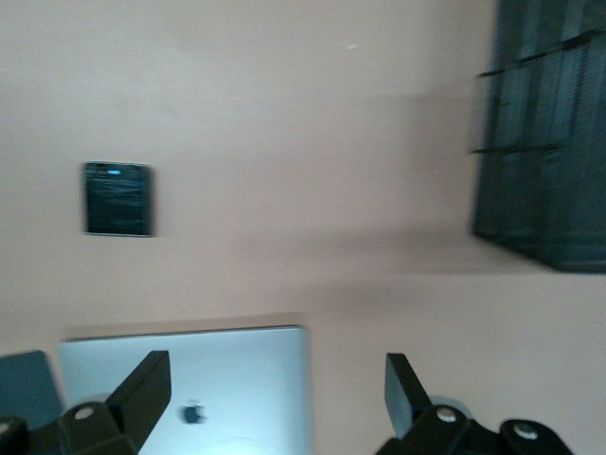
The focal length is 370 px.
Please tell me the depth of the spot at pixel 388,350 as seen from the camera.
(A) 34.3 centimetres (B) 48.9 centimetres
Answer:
(B) 48.9 centimetres
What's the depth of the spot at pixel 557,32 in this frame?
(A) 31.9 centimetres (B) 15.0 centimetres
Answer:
(A) 31.9 centimetres
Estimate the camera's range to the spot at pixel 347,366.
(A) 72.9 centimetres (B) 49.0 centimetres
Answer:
(B) 49.0 centimetres
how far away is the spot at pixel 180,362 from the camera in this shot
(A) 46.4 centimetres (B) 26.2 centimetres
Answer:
(A) 46.4 centimetres
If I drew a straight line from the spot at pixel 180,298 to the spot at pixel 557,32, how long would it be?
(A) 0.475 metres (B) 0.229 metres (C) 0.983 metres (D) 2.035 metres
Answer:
(A) 0.475 metres
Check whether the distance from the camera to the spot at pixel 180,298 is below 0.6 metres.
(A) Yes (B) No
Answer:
(A) Yes
